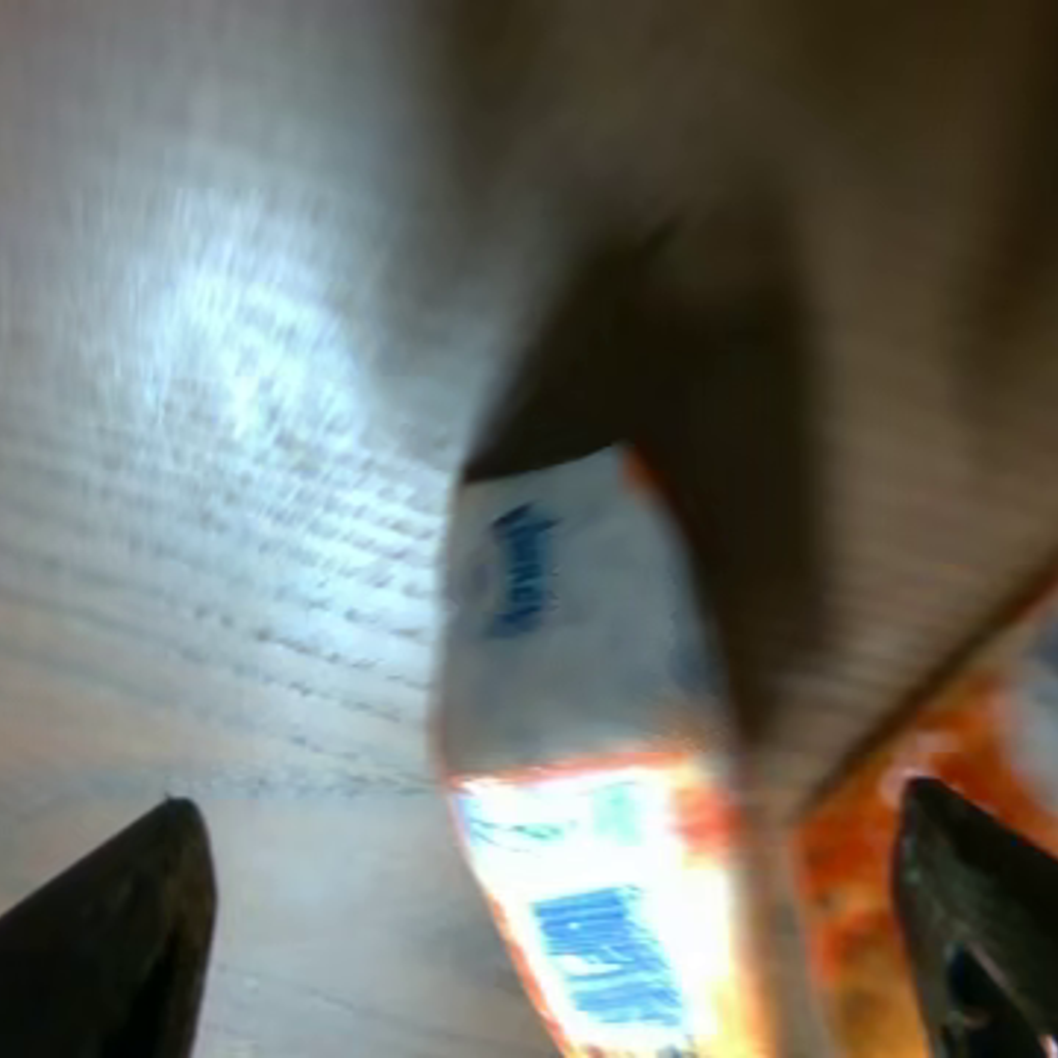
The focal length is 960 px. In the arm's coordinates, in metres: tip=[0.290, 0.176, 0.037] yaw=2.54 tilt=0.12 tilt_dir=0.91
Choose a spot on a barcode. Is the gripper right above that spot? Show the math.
Barcode: at (603, 944)
Spot straight below the gripper: (530, 850)
Offset right in the picture ≈ 0.008 m
Offset up in the picture ≈ -0.015 m
Picture right, in the arm's axes = (cos(yaw), sin(yaw)) = (cos(2.54), sin(2.54)) = (-0.824, 0.566)
Picture up, in the arm's axes = (-sin(yaw), cos(yaw)) = (-0.566, -0.824)
Move = offset right * picture right + offset up * picture up = 0.008 * (-0.824, 0.566) + (-0.015) * (-0.566, -0.824) = (0.002, 0.017) m
Target = tip + move = (0.290, 0.176) + (0.002, 0.017) = (0.292, 0.193) m
Distance to move = sqrt(0.002^2 + 0.017^2) = 0.017 m
Lined up (within 0.02 m)? 0.017 < 0.02, so yes
